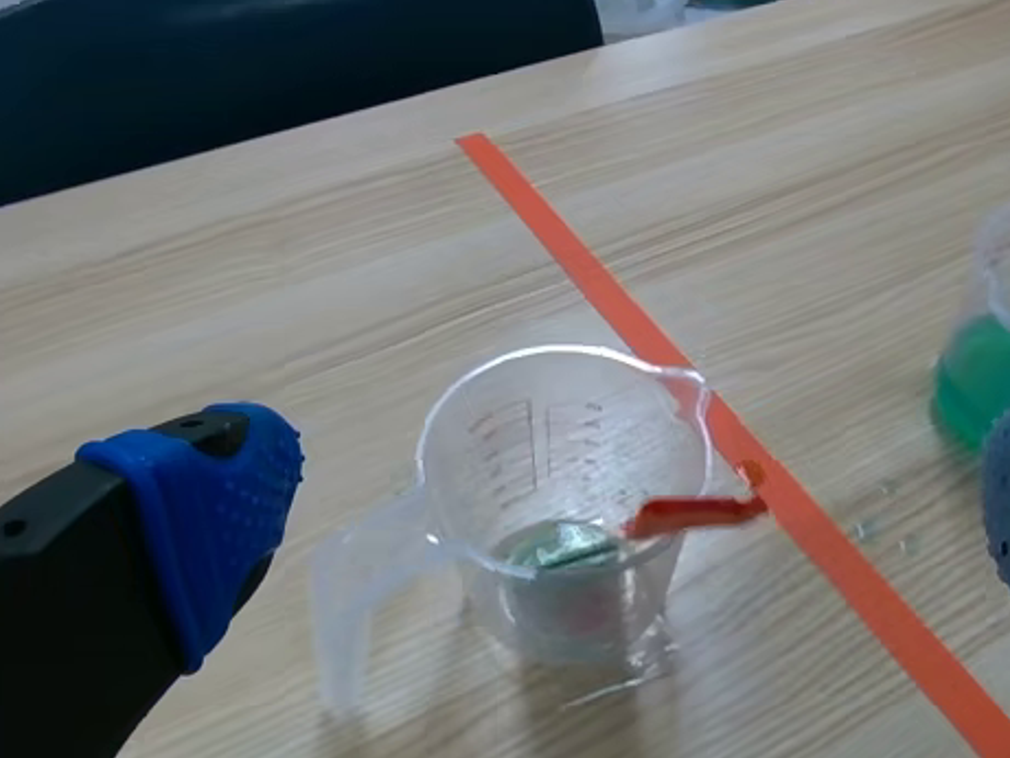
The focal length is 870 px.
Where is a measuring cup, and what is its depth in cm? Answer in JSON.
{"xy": [553, 432], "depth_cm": 32.3}
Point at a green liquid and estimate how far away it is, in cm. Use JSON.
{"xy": [995, 369], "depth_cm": 34.7}
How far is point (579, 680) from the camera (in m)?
0.311
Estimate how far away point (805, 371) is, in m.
0.413
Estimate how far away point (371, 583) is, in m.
0.266
